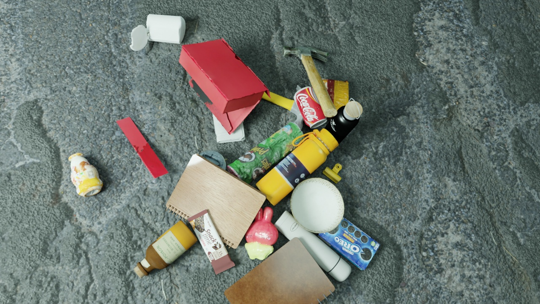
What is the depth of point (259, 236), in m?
0.957
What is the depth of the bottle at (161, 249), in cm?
93.7
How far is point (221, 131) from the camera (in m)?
1.061
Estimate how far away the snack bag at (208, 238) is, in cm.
96.3
